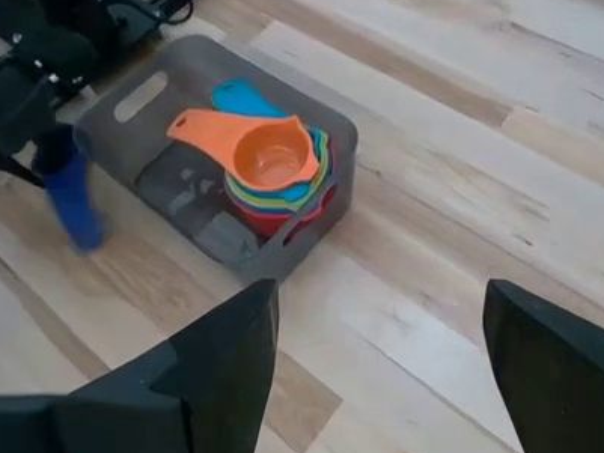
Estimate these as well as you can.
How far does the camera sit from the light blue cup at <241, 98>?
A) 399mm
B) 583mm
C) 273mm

A

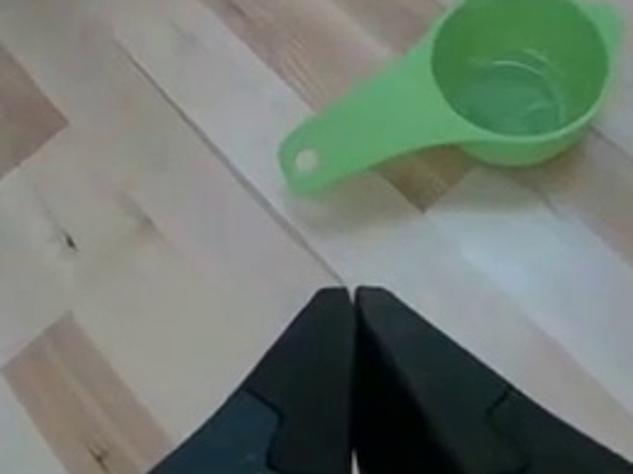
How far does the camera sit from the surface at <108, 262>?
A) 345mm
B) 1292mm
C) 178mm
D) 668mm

A

